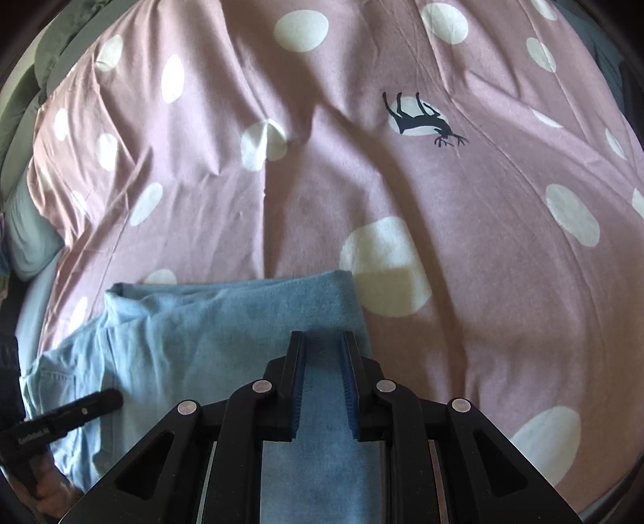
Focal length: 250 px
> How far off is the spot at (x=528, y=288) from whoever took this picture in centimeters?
About 11.6 cm from the camera.
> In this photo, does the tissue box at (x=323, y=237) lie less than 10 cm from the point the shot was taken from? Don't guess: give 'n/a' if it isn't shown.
n/a
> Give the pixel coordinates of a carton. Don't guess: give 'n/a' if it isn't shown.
n/a
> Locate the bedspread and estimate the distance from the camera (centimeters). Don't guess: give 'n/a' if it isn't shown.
(x=362, y=169), 19.0 cm
